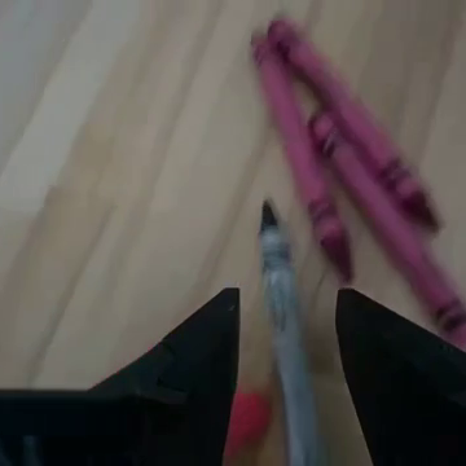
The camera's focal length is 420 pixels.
If the image is turned a quarter turn clockwise, does the pink crayon near (396, 233) end up lower or higher than the grey-silver crayon near (278, 269)?
[1] lower [2] higher
[1]
Which object has less sideways clearance from the picture's left border, the pink crayon near (396, 233) or the maroon crayon near (281, 97)?
[1] the maroon crayon [2] the pink crayon
[1]
In pixel coordinates where y counts downward from the top row, which of the pink crayon near (396, 233) or the maroon crayon near (281, 97) has the smaller y value?
[1] the pink crayon [2] the maroon crayon
[2]
